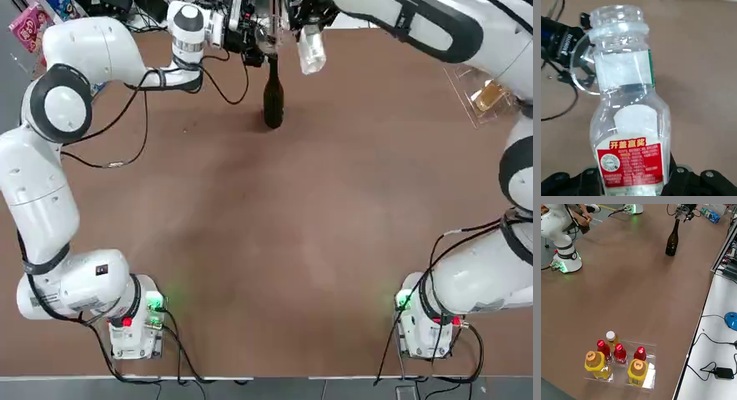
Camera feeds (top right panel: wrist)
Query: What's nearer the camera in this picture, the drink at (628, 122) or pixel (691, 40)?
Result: Should be the drink at (628, 122).
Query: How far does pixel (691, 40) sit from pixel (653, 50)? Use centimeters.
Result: Looks like 14.9 centimetres.
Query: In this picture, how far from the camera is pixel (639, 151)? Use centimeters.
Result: Estimated at 10.0 centimetres.
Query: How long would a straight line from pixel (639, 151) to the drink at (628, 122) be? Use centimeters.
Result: The distance is about 2.0 centimetres.
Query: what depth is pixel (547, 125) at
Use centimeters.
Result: Approximately 68.6 centimetres.
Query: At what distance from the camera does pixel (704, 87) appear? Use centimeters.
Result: 58.0 centimetres, roughly.
